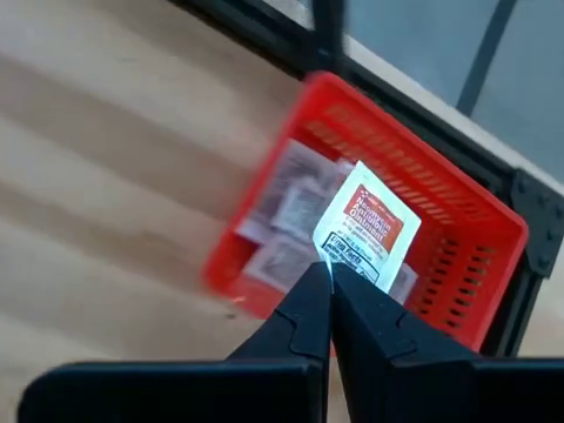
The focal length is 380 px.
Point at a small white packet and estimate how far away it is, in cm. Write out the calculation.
Position in the image: (279, 263)
Edge pixels: (262, 281), (300, 242)
Span in pixels = sqrt((300 - 262)^2 + (281 - 242)^2) = 54 px
Actual span ≈ 3.1 cm
Distance = focal length * actual span / span in pixels = 380 * 3.1 / 54 = 21.8 cm
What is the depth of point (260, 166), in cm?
23.3
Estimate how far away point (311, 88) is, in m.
0.18
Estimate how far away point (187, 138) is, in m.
0.22
